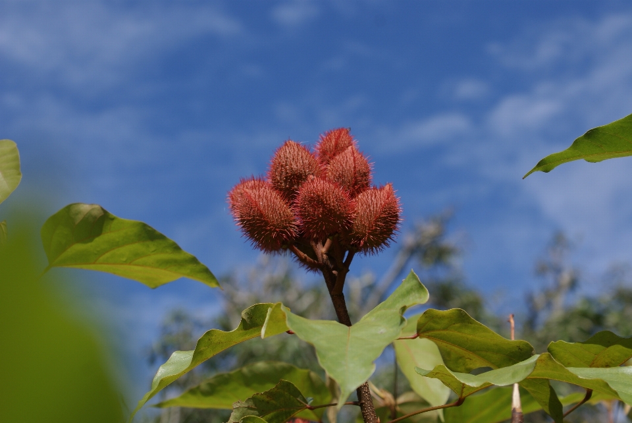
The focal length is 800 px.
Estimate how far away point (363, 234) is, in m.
0.425
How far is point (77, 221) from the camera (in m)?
0.420
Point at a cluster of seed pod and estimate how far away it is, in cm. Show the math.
Pixel: (316, 199)
Opposite edges: (228, 200), (398, 199)
Apparent size = sqrt((398 - 228)**2 + (200 - 199)**2) = 170 px
True size ~ 9.4 cm
Distance = focal length * true size / apparent size = 800 * 9.4 / 170 = 44.2 cm
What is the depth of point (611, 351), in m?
0.407
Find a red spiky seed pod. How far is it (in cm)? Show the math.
Pixel: (262, 214)
Opposite edges: (238, 183), (284, 243)
Apparent size = sqrt((284 - 238)**2 + (243 - 183)**2) = 76 px
True size ~ 4.2 cm
Distance = focal length * true size / apparent size = 800 * 4.2 / 76 = 44.2 cm
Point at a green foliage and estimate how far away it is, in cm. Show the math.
Pixel: (116, 248)
Opposite edges: (43, 226), (216, 281)
Apparent size = sqrt((216 - 43)**2 + (281 - 226)**2) = 182 px
True size ~ 9.8 cm
Distance = focal length * true size / apparent size = 800 * 9.8 / 182 = 43.1 cm
